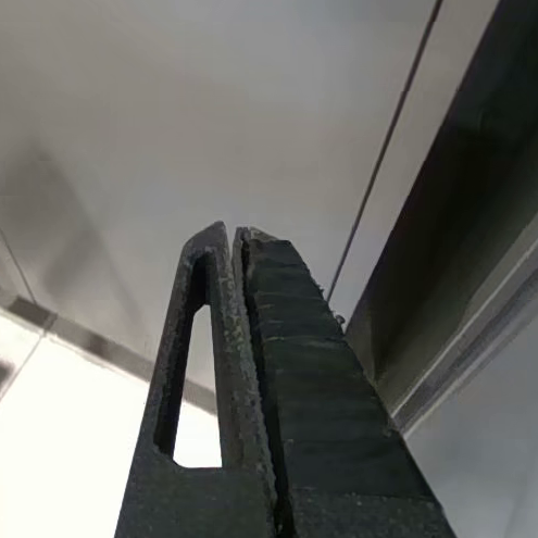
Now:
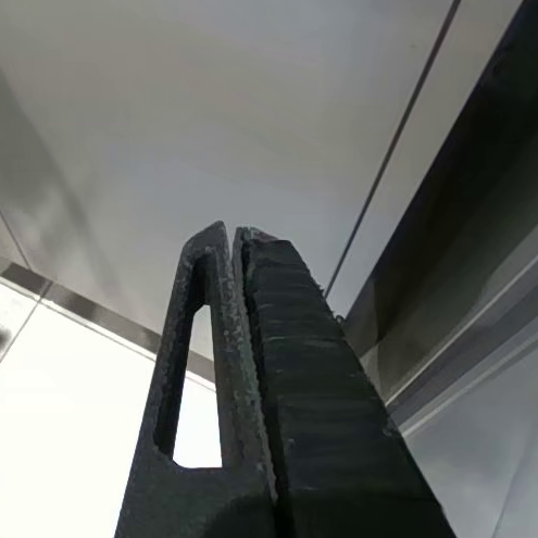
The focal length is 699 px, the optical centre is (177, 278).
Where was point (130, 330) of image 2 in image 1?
[140, 365]
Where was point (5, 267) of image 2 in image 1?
[11, 301]
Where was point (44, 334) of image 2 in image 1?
[49, 368]
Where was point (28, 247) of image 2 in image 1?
[34, 281]
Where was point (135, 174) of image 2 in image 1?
[138, 201]
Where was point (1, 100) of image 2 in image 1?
[12, 132]
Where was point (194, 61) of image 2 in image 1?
[193, 89]
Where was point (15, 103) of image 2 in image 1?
[25, 135]
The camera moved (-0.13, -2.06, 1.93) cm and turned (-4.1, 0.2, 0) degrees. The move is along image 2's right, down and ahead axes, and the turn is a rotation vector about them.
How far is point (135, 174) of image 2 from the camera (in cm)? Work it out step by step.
Same point in image 1: (138, 201)
Lens distortion: small
Corrected for the turn = (138, 201) rotated by (4.1, -0.2, 0) degrees = (135, 150)
Shift in y = 150 - 174 = -24 px
Pixels from centre = 150 - 278 = -128 px
Depth = (focal length × move down - pixels from centre × move ahead) / shift = (699 × (-2.06) - (-128) × 1.93) / (-24) = (-1439.94 - (-247.04)) / (-24) = -1192.9 / (-24) = 49.7 cm
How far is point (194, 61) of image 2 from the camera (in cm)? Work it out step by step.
Same point in image 1: (193, 89)
Lens distortion: small
Corrected for the turn = (193, 89) rotated by (4.1, -0.2, 0) degrees = (191, 34)
Shift in y = 34 - 61 = -27 px
Pixels from centre = 34 - 278 = -244 px
Depth = (focal length × move down - pixels from centre × move ahead) / shift = (699 × (-2.06) - (-244) × 1.93) / (-27) = (-1439.94 - (-470.92)) / (-27) = -969.02 / (-27) = 35.9 cm
